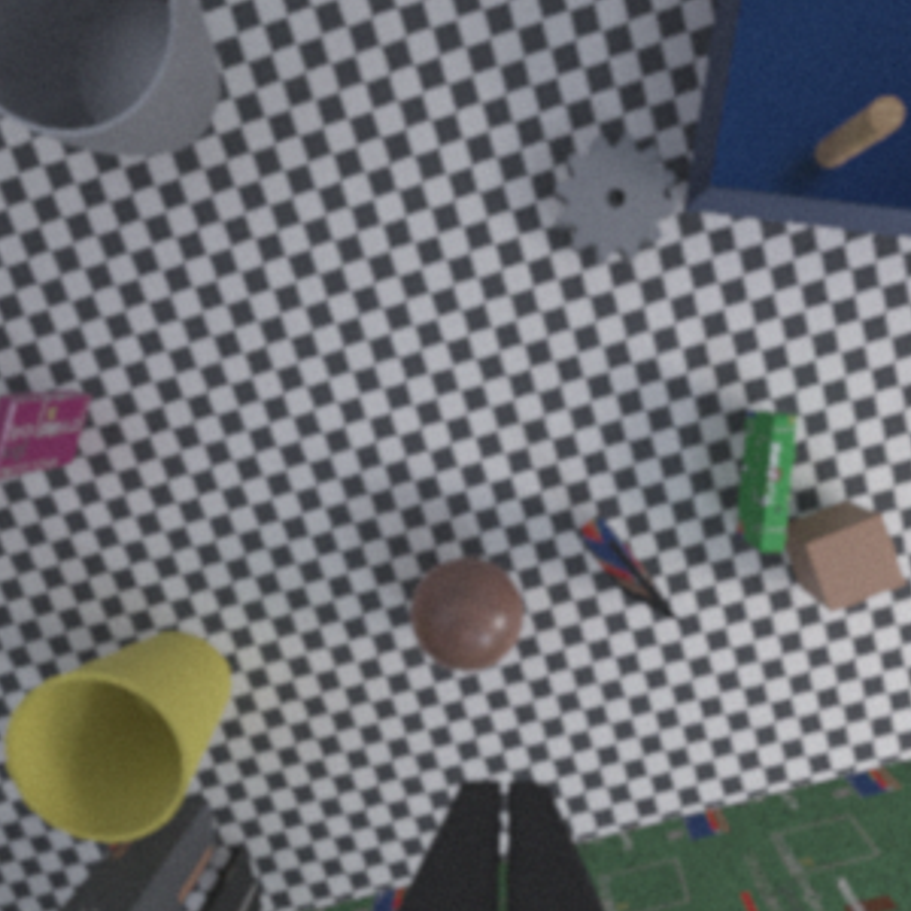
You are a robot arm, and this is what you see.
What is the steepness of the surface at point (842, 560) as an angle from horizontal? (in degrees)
0 degrees

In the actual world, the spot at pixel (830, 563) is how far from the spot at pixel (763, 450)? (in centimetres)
6.2 cm

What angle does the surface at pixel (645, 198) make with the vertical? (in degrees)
89 degrees

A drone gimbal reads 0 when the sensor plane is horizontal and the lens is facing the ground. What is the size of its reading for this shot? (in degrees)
9 degrees

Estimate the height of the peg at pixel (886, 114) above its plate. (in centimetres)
4.5 cm

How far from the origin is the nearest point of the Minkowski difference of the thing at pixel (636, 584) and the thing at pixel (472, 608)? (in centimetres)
4.1 cm

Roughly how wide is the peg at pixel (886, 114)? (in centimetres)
1.2 cm

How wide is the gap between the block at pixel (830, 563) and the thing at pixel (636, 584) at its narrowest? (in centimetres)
7.0 cm

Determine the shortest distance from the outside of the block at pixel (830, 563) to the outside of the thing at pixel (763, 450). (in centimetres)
1.0 cm

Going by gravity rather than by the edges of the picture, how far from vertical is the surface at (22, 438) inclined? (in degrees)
1 degree

